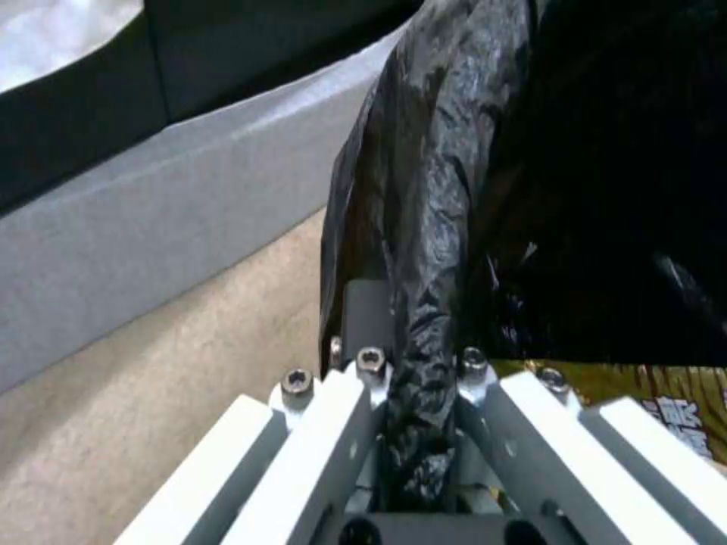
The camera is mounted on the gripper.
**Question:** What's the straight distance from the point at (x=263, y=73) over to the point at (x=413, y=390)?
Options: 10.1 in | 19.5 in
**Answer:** 19.5 in

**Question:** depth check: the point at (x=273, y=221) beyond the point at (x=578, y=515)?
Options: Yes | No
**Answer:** Yes

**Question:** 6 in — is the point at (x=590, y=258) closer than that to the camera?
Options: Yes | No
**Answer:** No

